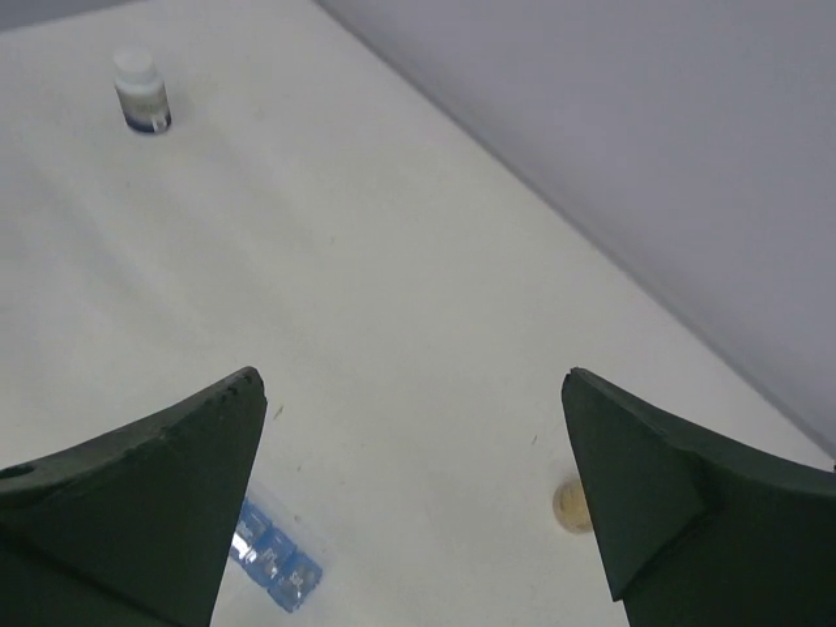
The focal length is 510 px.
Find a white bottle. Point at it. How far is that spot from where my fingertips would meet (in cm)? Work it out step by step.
Where the fingertips would meet: at (415, 377), depth ≈ 14.9 cm
White bottle: at (140, 88), depth ≈ 56.1 cm
Ahead = object depth - fingertip depth = 56.1 - 14.9 = 41.2 cm
Right of the fingertips ≈ -31.1 cm
Down from the fingertips ≈ -27.3 cm
Total distance = √(ahead² + right² + down²) = √(41.2² + (-31.1)² + (-27.3)²) = 58.4 cm
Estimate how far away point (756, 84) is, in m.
0.506
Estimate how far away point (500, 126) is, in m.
0.748
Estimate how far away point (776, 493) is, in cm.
6.3
